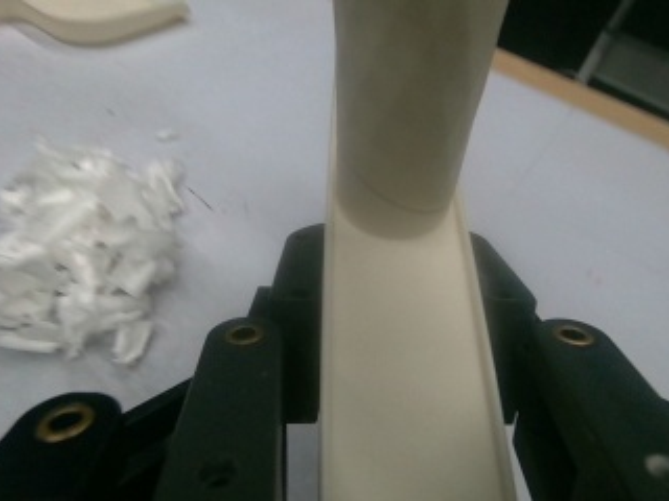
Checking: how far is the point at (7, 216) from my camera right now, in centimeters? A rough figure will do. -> roughly 21 cm
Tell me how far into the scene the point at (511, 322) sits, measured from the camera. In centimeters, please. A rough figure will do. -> roughly 8 cm
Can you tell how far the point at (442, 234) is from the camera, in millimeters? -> roughly 90 mm
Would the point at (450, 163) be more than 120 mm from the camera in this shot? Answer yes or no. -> no
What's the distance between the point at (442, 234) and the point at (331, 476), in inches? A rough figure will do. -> roughly 2 in
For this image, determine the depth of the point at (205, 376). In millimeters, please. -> roughly 64 mm
